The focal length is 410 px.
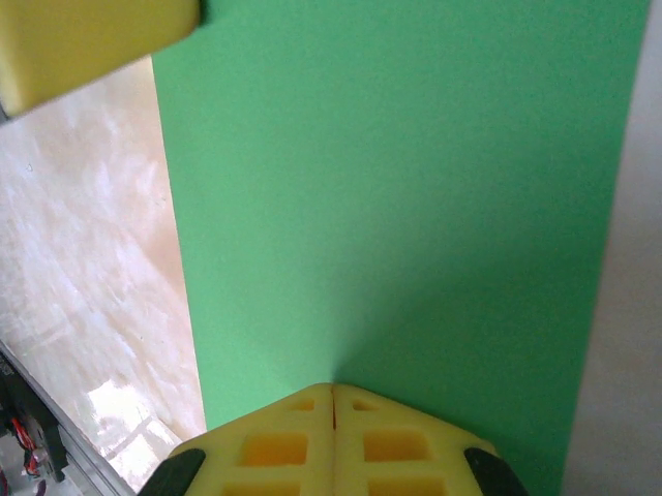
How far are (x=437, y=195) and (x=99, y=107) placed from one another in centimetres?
11.0

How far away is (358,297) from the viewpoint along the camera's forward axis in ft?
0.26

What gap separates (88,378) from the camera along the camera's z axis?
21.6cm

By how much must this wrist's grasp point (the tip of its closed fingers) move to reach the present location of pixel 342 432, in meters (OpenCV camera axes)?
(0.001, -0.005, -0.024)

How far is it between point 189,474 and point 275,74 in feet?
0.23

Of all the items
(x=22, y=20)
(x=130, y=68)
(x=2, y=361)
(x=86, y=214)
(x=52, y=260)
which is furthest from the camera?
(x=2, y=361)

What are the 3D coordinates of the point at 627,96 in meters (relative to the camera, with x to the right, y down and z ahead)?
(0.034, -0.018, 0.046)

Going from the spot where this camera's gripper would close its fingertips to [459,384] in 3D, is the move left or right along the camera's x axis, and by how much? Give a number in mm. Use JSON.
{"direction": "right", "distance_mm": 22}

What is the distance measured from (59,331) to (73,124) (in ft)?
0.45

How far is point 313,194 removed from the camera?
0.08 metres

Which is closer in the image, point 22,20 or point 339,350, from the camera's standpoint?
point 22,20

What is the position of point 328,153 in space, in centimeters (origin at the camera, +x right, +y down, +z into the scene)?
(-0.1, -1.8, 7.4)

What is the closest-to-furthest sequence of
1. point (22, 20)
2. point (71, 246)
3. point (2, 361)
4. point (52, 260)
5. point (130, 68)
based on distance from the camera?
point (22, 20), point (130, 68), point (71, 246), point (52, 260), point (2, 361)

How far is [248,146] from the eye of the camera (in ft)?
0.28

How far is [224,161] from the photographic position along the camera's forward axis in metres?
0.09

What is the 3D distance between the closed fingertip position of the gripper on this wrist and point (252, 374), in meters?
0.03

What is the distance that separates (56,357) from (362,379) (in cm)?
23.8

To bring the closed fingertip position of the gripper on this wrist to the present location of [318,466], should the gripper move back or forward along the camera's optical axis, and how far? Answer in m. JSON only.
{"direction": "back", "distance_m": 0.034}

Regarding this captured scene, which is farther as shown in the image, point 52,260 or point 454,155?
point 52,260

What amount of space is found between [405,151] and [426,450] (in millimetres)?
49

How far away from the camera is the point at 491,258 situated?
0.06 meters

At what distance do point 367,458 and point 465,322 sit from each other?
0.03 meters

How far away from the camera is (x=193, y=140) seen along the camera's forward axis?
0.320ft

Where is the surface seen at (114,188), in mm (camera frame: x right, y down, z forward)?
(-71, -21, 131)

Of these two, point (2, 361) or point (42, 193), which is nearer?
point (42, 193)

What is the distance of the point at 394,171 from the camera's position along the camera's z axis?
0.220 feet

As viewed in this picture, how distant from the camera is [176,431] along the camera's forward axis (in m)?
0.16
